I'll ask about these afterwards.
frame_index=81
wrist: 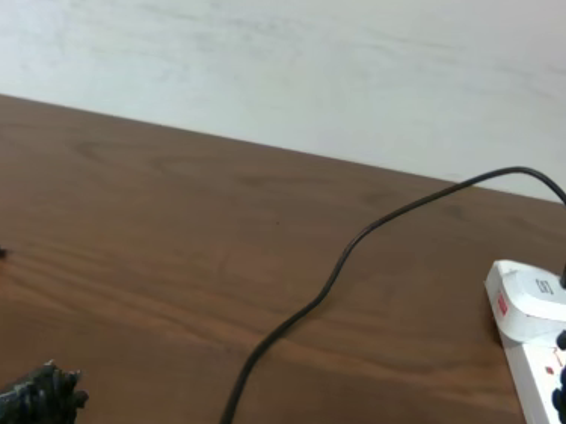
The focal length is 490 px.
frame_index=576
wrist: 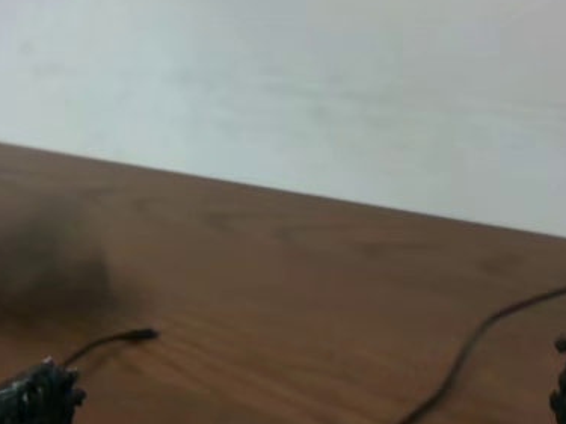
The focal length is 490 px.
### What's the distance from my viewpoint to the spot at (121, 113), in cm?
around 72.9 centimetres

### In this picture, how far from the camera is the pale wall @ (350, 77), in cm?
around 57.9 centimetres

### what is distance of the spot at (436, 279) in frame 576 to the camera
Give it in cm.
around 49.7 centimetres

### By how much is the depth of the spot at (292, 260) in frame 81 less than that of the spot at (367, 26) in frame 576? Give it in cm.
12.5 centimetres

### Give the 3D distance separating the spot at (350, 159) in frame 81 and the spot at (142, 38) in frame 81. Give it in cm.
around 29.2 centimetres

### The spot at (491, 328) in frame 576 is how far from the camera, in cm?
around 43.1 centimetres

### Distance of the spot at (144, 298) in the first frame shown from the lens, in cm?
around 35.9 centimetres

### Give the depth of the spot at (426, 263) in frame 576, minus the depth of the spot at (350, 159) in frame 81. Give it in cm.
-9.9 centimetres

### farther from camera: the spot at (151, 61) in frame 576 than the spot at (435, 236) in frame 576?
yes

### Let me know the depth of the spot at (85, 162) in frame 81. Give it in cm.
around 53.5 centimetres

